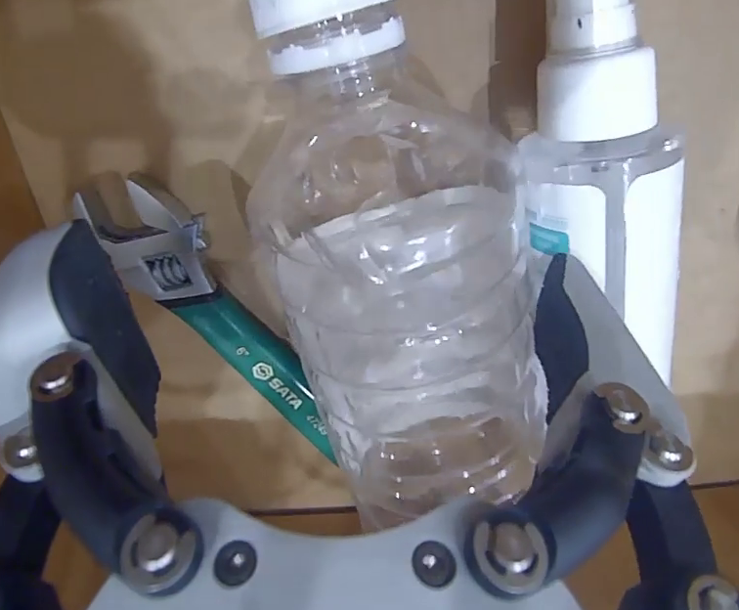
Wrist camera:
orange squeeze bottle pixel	Orange squeeze bottle not found.
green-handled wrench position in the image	(239, 350)
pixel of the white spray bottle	(602, 153)
